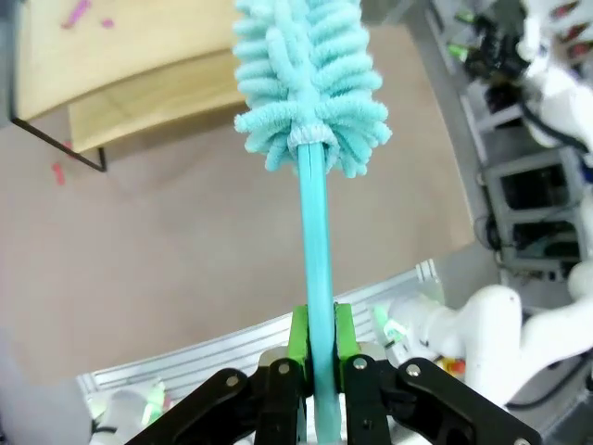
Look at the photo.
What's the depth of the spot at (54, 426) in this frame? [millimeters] 1229 mm
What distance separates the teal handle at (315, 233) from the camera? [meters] 0.121 m
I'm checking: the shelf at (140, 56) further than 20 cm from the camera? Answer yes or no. yes
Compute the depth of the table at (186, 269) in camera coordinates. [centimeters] 64.6 cm
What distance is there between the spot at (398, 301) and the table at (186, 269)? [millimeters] 566 mm
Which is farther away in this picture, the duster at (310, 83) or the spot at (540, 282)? the spot at (540, 282)
